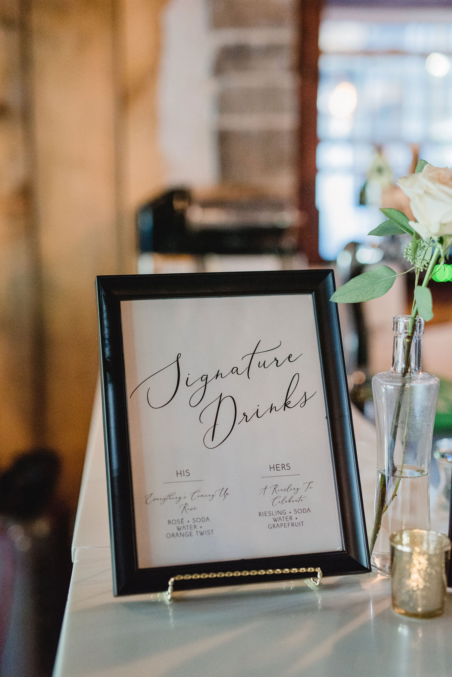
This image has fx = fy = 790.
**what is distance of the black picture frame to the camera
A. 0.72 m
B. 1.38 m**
A

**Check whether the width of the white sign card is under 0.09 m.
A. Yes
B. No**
B

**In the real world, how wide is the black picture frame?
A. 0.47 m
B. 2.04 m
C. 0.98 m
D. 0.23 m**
D

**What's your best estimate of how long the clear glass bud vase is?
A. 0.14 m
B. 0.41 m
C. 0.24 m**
C

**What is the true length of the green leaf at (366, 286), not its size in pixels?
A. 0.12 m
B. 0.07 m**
B

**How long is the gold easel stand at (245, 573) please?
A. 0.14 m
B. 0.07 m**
A

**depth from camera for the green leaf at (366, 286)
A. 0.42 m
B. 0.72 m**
B

